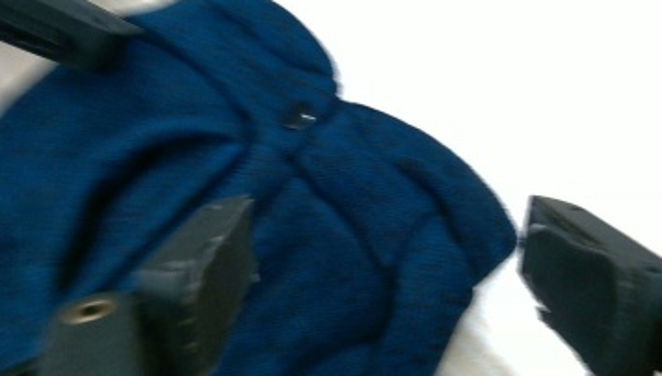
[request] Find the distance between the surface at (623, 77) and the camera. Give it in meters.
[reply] 0.159 meters
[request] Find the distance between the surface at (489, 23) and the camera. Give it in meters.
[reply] 0.174 meters
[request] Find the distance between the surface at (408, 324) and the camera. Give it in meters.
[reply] 0.126 meters
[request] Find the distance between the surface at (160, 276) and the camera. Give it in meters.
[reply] 0.065 meters
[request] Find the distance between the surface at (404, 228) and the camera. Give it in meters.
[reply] 0.133 meters
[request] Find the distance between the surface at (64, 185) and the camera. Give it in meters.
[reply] 0.153 meters
